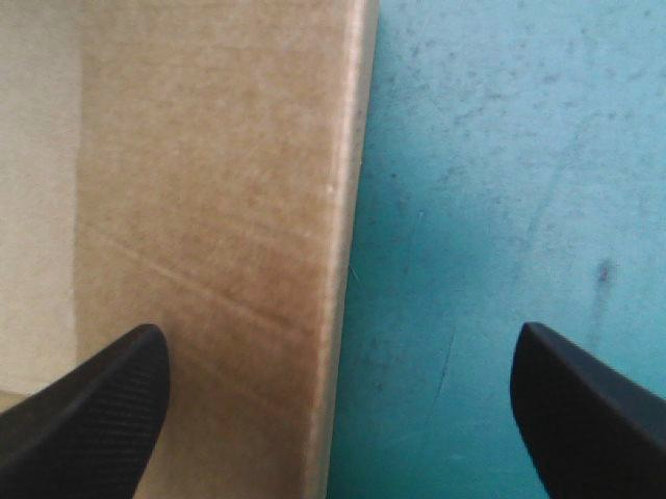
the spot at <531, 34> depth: 0.191m
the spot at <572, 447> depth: 0.095m
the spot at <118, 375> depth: 0.097m
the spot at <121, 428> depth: 0.098m
